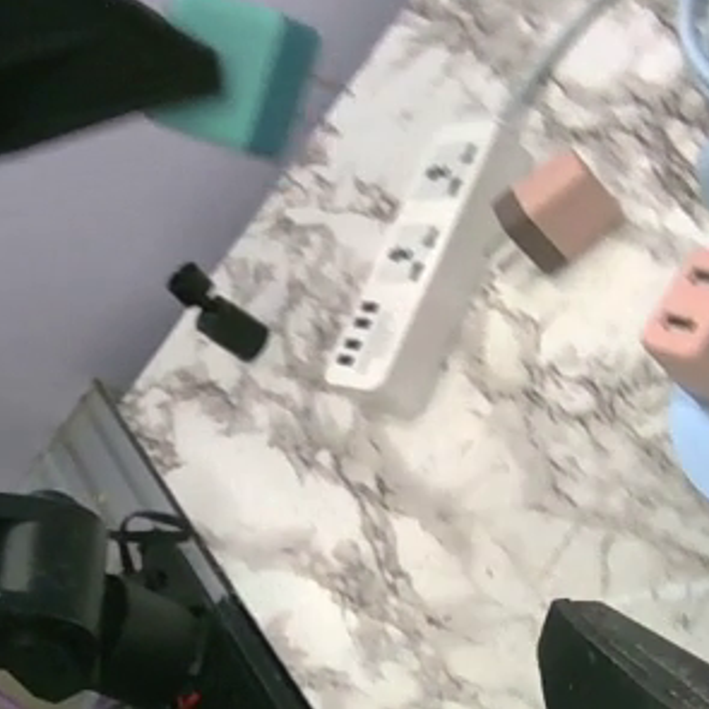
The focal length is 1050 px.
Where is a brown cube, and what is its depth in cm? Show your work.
Location: (558, 210)
Endpoints: (518, 245), (596, 181)
Span in the image = √((596 - 518)² + (245 - 181)²) = 101 px
Actual span ≈ 4.4 cm
Depth = focal length · actual span / span in the image = 1050 · 4.4 / 101 = 45.7 cm
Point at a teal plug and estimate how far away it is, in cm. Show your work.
Location: (267, 44)
Endpoints: (211, 140), (250, 3)
Span in the image = √((250 - 211)² + (140 - 3)²) = 142 px
Actual span ≈ 4.0 cm
Depth = focal length · actual span / span in the image = 1050 · 4.0 / 142 = 29.6 cm
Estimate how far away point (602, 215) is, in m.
0.48
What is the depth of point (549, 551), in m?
0.45
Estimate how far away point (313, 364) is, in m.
0.62
